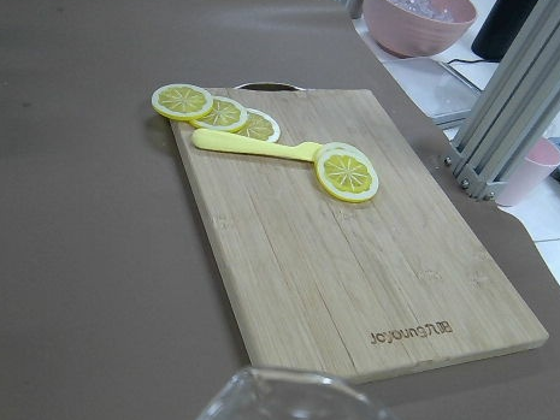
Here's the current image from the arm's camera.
- Roughly how far is the spot at pixel [57, 143] from the spot at pixel [147, 349] in the actual scene?
- 8.5 inches
- What distance is the spot at pixel [212, 370] from the camera at?
- 14.2 inches
- Tell me how much more distant the spot at pixel [451, 306] is than the spot at pixel [54, 307].
- 3.0 inches
- For this image, determine the depth of the spot at pixel [105, 355].
- 13.7 inches
- Would the spot at pixel [147, 349] be more than 6.9 inches from the camera in this shot? Answer yes or no.
- yes
